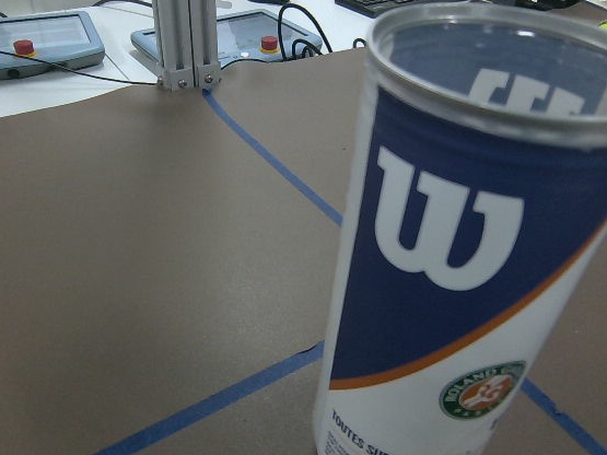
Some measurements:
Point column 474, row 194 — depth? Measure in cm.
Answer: around 11.2 cm
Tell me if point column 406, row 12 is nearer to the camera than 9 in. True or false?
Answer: true
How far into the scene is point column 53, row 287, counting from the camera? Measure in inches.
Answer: around 13.3 in
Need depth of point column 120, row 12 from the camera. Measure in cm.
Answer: around 108.5 cm
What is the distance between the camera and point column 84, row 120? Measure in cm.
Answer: around 51.4 cm
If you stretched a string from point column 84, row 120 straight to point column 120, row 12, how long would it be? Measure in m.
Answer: around 0.693 m
